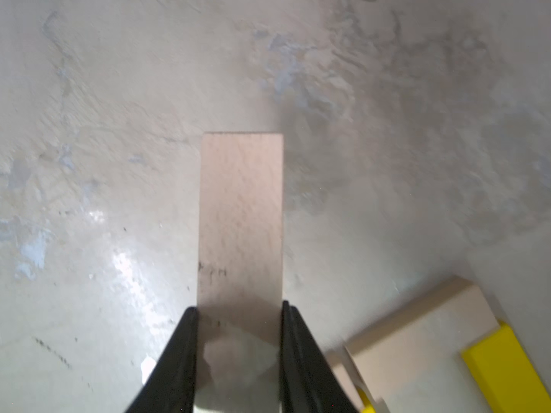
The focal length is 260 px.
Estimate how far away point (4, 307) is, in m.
0.17
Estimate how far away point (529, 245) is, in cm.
17.7
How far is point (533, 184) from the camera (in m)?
0.18
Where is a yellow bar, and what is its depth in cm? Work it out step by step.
Location: (508, 380)
Opposite edges: (483, 393), (532, 366)
Apparent size = sqrt((532 - 483)^2 + (393 - 366)^2) = 56 px
Physical size: about 3.3 cm
Distance = focal length * physical size / apparent size = 260 * 3.3 / 56 = 15.3 cm
